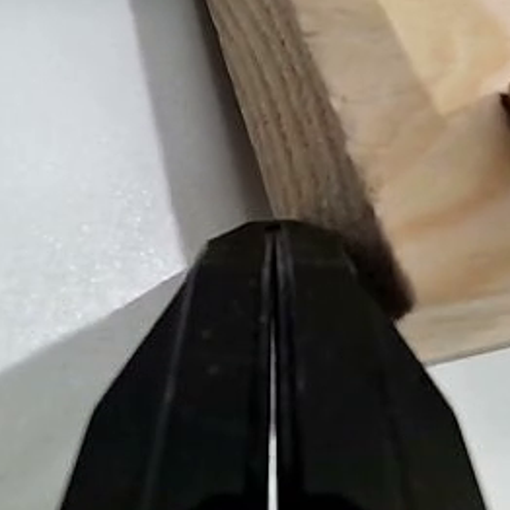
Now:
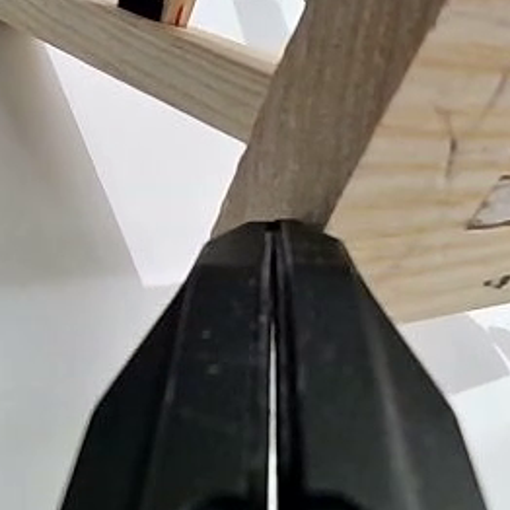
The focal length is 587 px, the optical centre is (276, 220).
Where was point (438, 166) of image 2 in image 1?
moved
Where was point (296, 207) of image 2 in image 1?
moved
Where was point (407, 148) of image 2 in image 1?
moved
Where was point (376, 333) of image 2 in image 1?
on the gripper
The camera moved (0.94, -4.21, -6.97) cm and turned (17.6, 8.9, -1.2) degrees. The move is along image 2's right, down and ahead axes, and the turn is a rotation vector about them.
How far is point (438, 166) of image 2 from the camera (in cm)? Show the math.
Match in image 1: it moved, so can't triangulate
Depth by eye ≈ 9.7 cm
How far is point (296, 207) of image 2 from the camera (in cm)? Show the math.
Match in image 1: it moved, so can't triangulate
Depth by eye ≈ 10.1 cm
